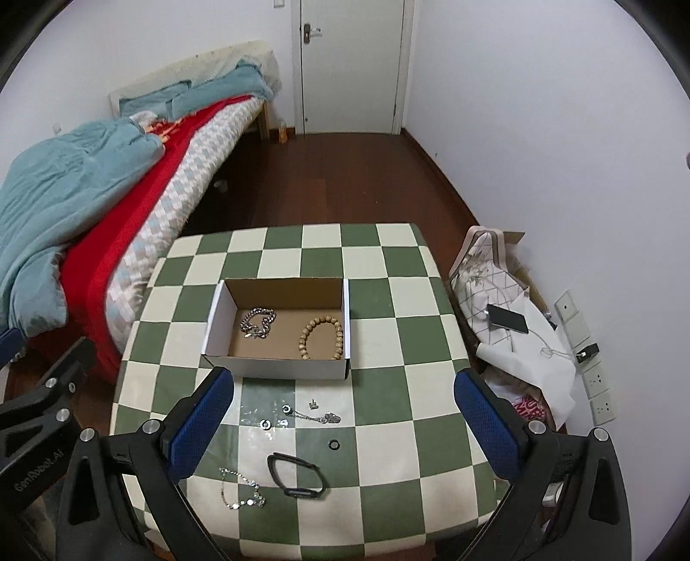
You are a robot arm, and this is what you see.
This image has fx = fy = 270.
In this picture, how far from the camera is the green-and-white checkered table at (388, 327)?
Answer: Roughly 38.6 cm.
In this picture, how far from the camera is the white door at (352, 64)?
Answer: Roughly 149.3 cm.
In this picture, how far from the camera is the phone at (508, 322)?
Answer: Roughly 66.0 cm.
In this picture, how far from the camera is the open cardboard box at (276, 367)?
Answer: Roughly 29.7 cm.
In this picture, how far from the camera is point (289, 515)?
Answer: Roughly 22.5 cm.
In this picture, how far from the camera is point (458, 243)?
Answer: Roughly 117.4 cm.
